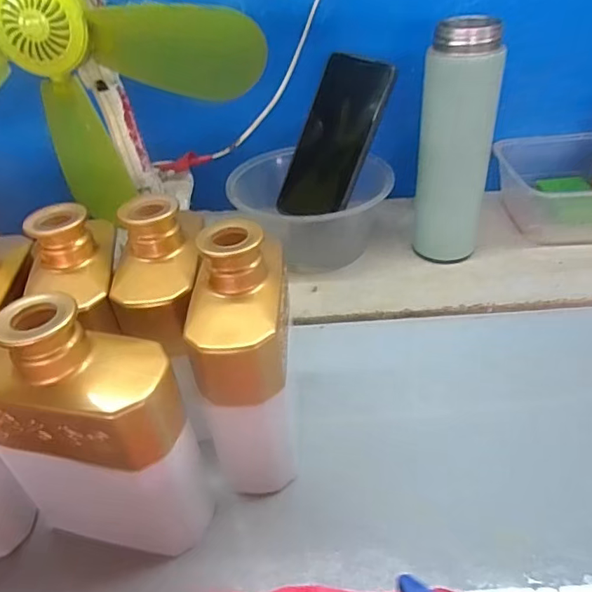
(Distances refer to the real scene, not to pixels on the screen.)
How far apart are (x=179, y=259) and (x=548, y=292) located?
33.5cm

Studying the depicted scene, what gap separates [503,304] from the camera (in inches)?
18.06

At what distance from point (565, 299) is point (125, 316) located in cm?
37.8

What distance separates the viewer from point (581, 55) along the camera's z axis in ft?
1.749

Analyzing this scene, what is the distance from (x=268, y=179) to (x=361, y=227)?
0.362 ft

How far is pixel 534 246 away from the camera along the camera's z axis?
51.7 centimetres

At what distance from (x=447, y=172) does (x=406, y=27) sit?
0.159m

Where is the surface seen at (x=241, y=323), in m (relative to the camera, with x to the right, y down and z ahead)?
(-0.029, 0.015, 0.274)

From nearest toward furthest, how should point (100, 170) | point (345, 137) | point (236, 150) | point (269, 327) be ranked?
1. point (269, 327)
2. point (100, 170)
3. point (345, 137)
4. point (236, 150)

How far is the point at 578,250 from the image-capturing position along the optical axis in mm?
506

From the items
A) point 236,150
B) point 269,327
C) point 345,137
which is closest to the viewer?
point 269,327

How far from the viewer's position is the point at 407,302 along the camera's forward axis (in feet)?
1.553

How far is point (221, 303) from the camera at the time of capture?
287 mm

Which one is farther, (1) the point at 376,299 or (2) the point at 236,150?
(2) the point at 236,150

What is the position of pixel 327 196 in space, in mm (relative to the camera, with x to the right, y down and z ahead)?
(31, -97, 497)

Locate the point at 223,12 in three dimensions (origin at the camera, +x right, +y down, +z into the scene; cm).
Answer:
(-5.4, -21.1, 37.6)

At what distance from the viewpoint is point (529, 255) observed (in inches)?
19.92

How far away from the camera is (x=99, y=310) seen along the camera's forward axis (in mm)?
305

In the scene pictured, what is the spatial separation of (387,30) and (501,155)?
0.628ft

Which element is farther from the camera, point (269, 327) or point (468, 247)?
point (468, 247)

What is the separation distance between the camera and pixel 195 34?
1.264 feet

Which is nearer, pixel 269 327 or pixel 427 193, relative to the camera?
pixel 269 327

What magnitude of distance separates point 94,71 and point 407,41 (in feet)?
0.988
